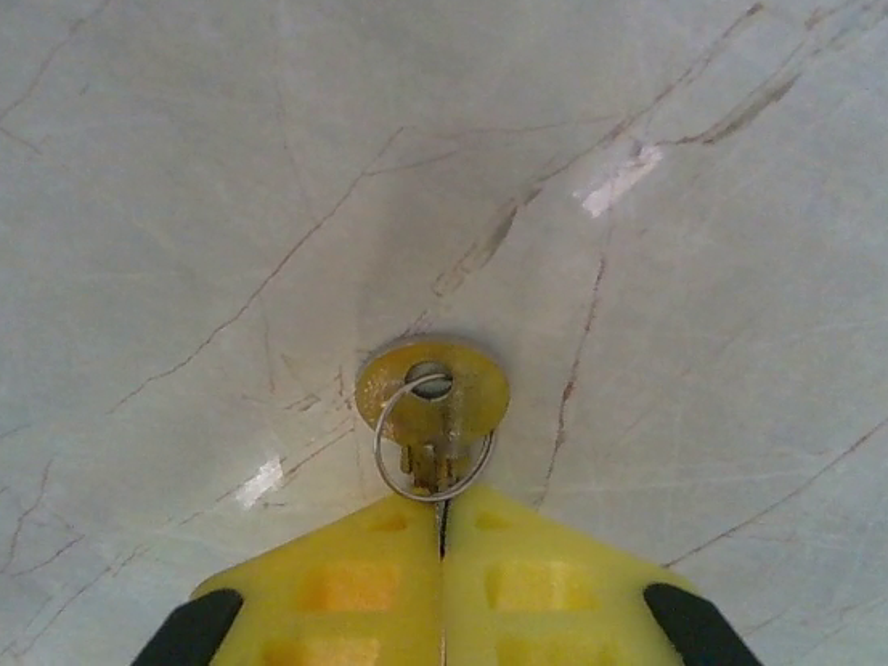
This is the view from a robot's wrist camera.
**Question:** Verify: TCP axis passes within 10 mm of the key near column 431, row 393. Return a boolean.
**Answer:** false

